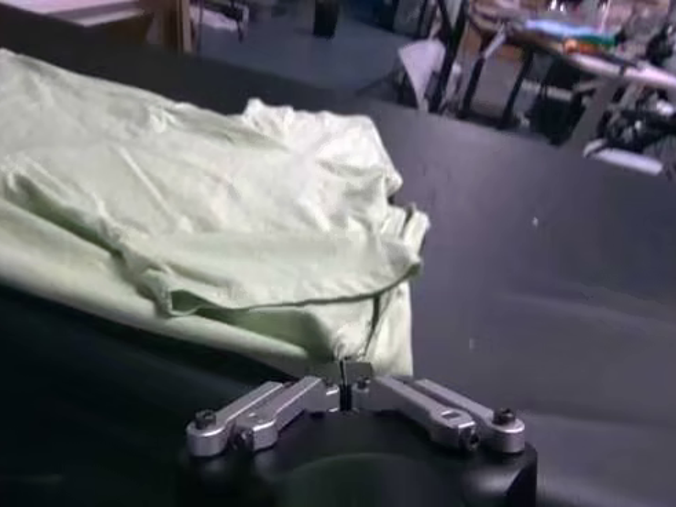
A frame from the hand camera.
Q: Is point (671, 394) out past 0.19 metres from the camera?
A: yep
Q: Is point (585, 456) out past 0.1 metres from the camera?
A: yep
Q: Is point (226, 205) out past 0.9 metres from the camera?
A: nope
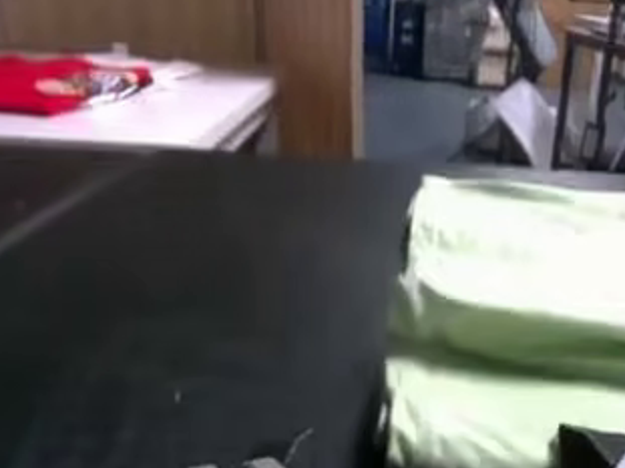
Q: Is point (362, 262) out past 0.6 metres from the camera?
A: nope
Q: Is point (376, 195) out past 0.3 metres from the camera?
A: yep
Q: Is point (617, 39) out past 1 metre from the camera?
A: yep
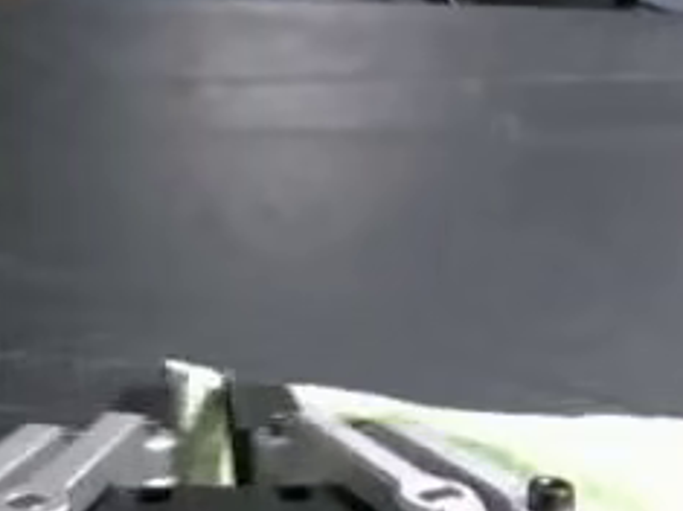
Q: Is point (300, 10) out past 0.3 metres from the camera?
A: yep
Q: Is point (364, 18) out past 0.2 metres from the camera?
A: yep
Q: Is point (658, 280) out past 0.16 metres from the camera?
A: yep
